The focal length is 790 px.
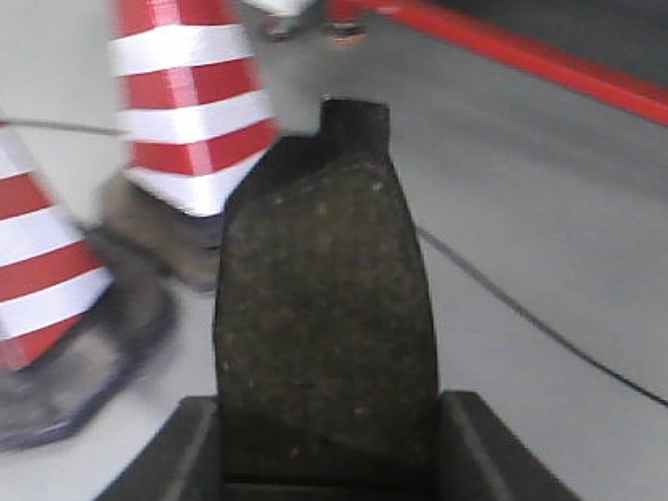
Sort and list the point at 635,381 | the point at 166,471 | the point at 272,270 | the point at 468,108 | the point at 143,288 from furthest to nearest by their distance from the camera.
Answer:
the point at 468,108 → the point at 143,288 → the point at 635,381 → the point at 272,270 → the point at 166,471

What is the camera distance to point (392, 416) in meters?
0.135

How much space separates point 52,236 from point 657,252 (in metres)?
0.950

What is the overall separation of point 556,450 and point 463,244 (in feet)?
1.485

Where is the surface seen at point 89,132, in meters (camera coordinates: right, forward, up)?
(-0.482, 1.571, 0.233)

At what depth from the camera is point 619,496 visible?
38.46 inches

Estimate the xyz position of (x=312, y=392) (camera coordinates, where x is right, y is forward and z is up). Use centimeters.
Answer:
(-0.4, 13.1, -2.3)

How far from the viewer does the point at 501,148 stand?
1510 mm

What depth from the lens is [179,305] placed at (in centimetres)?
130.9

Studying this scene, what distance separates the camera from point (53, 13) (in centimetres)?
182.9

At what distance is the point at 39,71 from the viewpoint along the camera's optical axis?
66.97 inches

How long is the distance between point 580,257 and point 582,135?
291 mm

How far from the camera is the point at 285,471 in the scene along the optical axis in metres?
0.132

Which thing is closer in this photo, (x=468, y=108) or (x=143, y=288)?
(x=143, y=288)

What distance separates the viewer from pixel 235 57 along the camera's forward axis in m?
1.205

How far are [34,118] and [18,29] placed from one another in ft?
1.042

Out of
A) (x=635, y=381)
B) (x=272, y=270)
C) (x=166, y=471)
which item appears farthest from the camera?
(x=635, y=381)

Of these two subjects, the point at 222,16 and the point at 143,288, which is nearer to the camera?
the point at 222,16

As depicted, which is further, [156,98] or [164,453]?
[156,98]

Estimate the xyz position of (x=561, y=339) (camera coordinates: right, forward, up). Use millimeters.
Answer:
(313, 1103, -123)

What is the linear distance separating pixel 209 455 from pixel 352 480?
0.035 meters

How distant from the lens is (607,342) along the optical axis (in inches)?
43.27

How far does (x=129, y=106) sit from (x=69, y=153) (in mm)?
331
